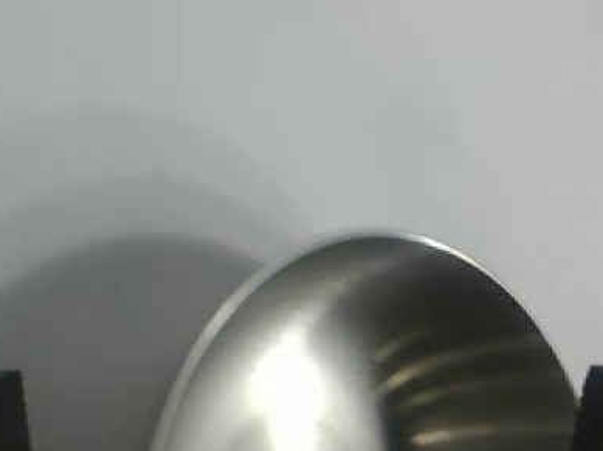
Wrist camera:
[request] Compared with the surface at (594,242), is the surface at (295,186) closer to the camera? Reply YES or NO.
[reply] YES
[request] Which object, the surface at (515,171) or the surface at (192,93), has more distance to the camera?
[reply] the surface at (515,171)
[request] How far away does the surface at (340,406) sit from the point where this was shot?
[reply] 0.374 m
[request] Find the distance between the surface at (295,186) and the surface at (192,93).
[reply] 0.072 m
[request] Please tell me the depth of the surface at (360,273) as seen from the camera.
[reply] 0.333 m
